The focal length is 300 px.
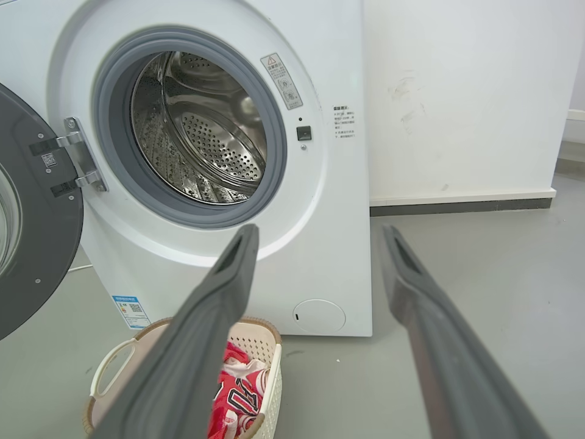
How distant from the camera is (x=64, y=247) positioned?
1.834 feet

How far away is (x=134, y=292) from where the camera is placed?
2.351 ft

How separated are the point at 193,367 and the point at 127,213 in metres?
0.637

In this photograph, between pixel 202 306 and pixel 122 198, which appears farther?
pixel 122 198

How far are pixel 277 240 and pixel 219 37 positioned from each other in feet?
1.127

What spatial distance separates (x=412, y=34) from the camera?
845 mm

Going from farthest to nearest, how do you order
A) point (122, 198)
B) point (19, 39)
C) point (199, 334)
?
point (122, 198), point (19, 39), point (199, 334)

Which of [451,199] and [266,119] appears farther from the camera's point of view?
[451,199]

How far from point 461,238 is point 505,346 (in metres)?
0.419

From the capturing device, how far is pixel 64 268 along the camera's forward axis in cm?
56.7

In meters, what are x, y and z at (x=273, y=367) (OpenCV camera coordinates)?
(-0.030, 0.231, 0.473)

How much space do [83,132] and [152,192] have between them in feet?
0.499

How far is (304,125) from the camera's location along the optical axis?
466mm

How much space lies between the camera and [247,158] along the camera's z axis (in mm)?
909

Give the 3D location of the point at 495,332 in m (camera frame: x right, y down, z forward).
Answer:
(0.454, 0.254, 0.641)

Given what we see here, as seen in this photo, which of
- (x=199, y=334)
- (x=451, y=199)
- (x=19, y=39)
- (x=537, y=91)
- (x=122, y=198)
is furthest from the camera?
(x=451, y=199)

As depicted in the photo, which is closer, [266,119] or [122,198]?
[266,119]

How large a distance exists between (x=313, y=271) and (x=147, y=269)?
361mm

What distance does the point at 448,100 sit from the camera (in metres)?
0.915

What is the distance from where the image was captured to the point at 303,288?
2.019 feet

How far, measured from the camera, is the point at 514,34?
793 millimetres

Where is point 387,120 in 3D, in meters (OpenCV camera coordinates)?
(0.317, -0.332, 0.979)

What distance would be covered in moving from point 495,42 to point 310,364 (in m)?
1.005
